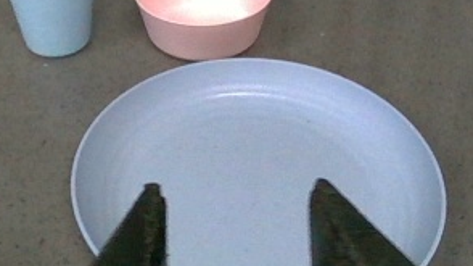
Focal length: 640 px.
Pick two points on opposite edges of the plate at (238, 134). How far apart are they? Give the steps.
True size ≈ 22.0 cm
Edges: (71, 196), (444, 196)
Size in the image = 444 - 71 = 373 px
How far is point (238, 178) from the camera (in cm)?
42.0
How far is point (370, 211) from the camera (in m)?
0.40
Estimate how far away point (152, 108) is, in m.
0.46
